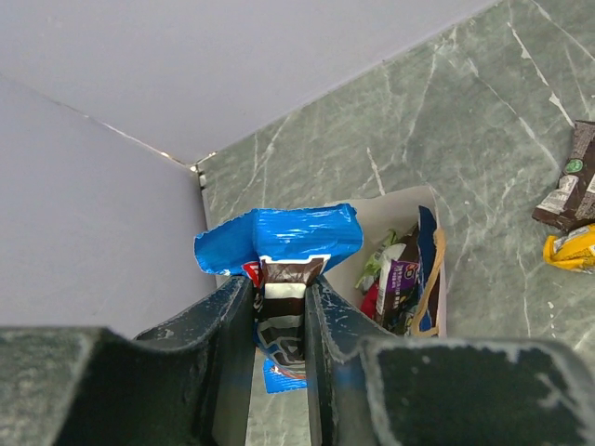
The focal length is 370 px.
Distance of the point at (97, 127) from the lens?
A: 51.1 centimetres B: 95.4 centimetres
A
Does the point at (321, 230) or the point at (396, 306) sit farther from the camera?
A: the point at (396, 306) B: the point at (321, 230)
A
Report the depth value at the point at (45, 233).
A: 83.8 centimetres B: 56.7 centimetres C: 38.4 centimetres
C
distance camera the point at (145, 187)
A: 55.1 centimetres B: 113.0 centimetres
A
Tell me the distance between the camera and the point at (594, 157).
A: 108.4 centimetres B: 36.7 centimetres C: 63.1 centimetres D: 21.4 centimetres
B
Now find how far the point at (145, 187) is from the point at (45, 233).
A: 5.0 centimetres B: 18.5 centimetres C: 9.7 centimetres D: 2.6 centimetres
B
